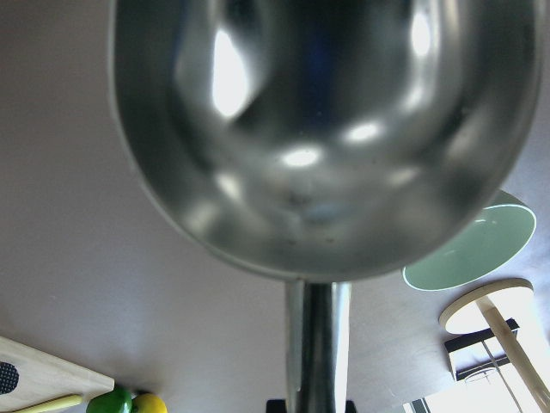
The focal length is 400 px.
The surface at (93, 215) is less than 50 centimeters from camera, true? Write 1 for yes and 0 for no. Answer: 1
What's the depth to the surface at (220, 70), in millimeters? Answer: 129
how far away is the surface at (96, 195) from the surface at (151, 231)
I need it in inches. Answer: 2.4
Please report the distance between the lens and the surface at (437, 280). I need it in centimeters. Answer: 42.8
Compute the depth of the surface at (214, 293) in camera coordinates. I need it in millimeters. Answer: 452
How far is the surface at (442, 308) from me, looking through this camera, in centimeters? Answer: 61.3
